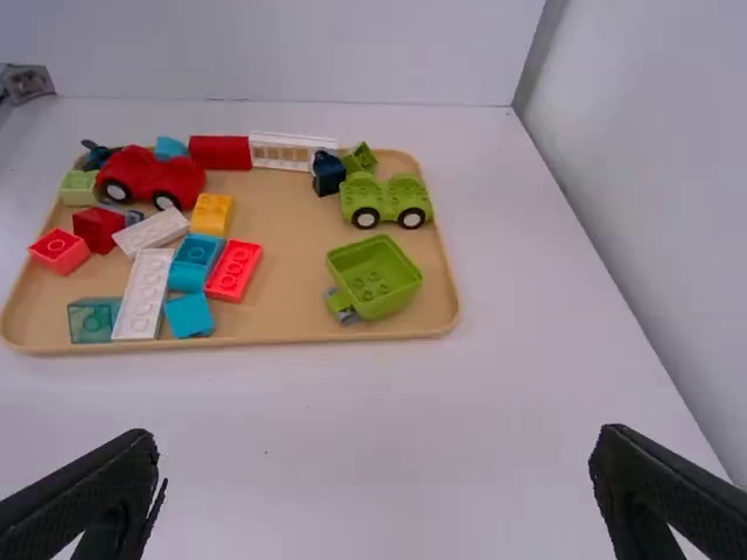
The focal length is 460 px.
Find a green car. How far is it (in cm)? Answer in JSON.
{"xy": [400, 201], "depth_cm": 47.7}
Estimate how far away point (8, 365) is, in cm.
34.8
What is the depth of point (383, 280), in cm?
40.7
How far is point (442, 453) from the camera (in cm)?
33.8
